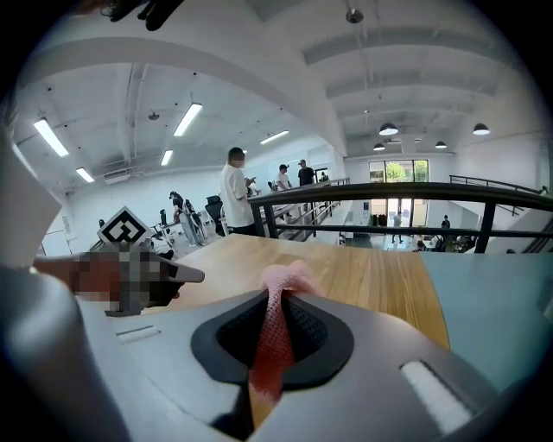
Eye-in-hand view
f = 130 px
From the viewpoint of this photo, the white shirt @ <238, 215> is 140.3 centimetres away.
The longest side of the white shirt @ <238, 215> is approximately 70.7 centimetres.
